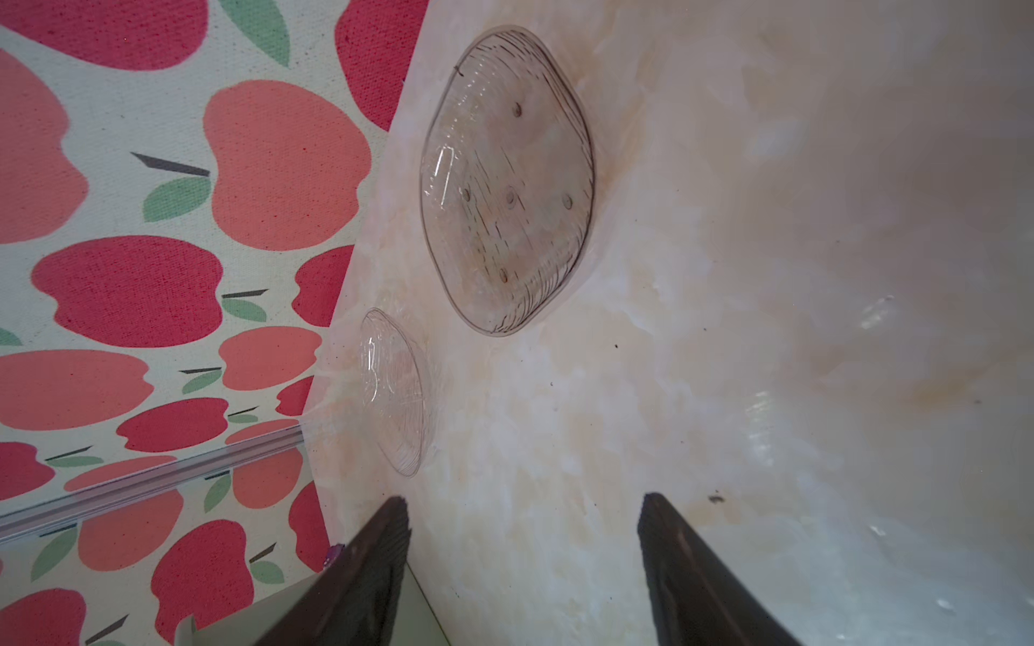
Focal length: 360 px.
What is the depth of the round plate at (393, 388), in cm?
38.0
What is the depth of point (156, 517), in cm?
66.3
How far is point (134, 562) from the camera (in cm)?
62.0
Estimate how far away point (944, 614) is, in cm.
10.7
